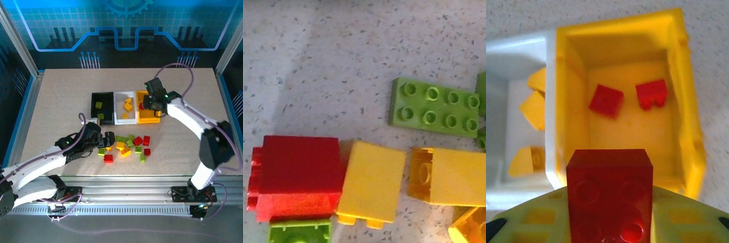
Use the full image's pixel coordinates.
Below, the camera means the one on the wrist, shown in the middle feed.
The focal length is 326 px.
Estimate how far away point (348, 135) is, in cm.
20.4
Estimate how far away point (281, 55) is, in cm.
19.9
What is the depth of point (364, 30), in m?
0.222
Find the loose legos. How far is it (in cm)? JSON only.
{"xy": [453, 154], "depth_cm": 19.2}
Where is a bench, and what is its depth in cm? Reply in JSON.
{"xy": [245, 62], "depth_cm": 19.1}
